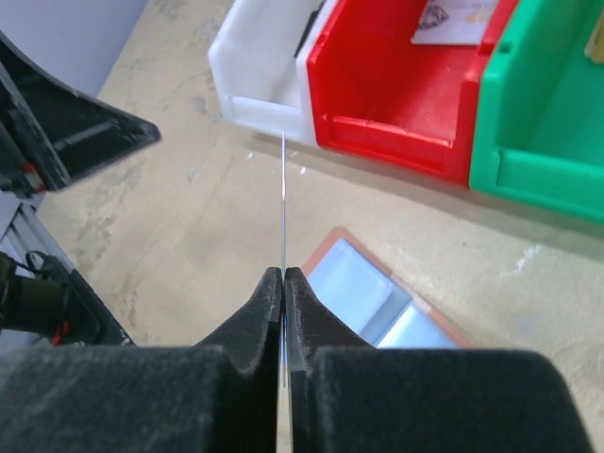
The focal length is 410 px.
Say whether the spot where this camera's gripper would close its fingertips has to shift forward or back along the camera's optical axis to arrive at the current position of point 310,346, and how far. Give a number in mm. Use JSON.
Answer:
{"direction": "back", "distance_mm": 72}

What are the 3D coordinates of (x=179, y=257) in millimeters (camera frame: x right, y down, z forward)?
(-125, 31, 415)

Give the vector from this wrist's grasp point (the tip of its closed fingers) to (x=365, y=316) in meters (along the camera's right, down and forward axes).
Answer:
(0.050, 0.044, 0.130)

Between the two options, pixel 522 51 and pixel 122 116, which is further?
pixel 122 116

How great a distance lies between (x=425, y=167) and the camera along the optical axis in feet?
0.841

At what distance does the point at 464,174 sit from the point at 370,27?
137 millimetres

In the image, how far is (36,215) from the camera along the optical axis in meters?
0.652

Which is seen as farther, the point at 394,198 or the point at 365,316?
the point at 394,198

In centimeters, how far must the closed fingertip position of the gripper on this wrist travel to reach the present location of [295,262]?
18.3

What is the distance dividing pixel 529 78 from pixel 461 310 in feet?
0.447

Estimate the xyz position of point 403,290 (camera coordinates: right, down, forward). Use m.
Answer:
(0.067, 0.042, 0.274)

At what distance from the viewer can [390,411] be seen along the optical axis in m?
0.031

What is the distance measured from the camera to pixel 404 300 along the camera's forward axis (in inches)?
10.67

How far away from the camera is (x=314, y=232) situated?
33.0cm

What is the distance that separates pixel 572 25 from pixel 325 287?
0.225 m

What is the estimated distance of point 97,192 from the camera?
556mm

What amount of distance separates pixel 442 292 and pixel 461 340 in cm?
3.1

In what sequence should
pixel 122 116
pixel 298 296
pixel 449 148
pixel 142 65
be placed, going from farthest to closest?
pixel 142 65 > pixel 122 116 > pixel 449 148 > pixel 298 296

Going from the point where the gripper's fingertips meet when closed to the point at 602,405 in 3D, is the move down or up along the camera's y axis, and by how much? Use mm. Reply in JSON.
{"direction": "down", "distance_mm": 70}

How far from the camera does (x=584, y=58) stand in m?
0.257

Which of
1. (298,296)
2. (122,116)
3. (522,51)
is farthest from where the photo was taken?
(122,116)

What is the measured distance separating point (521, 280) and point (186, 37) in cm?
50.9

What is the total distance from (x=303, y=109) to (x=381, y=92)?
6.9 cm

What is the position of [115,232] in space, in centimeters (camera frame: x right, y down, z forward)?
(-23.1, 0.8, 49.8)

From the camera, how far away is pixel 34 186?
246 mm

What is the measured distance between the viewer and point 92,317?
454 millimetres

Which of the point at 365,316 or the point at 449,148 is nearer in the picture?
the point at 449,148
